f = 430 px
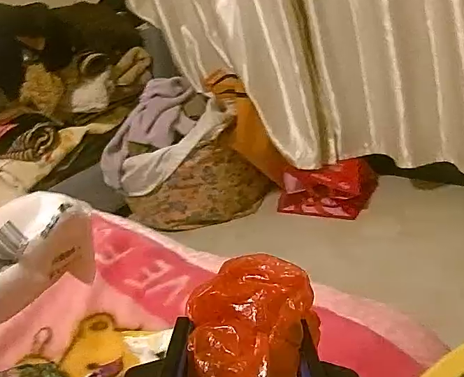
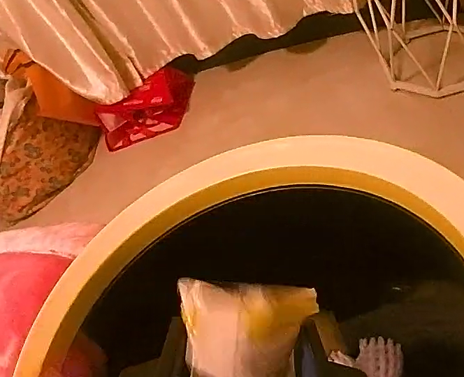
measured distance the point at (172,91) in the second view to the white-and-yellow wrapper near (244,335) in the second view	143 centimeters
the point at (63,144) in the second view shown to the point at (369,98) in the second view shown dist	106 centimeters
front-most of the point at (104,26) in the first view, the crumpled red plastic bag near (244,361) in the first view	the crumpled red plastic bag near (244,361) in the first view
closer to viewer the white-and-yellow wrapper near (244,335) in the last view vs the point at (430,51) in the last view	the white-and-yellow wrapper near (244,335) in the last view
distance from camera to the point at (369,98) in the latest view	107 centimeters
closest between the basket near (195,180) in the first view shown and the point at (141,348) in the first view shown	the point at (141,348) in the first view shown
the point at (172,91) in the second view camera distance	147 centimeters
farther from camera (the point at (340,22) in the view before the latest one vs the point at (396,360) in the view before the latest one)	the point at (340,22) in the view before the latest one
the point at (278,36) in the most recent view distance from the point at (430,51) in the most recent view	47 centimeters
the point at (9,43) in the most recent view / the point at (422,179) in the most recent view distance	183 centimeters
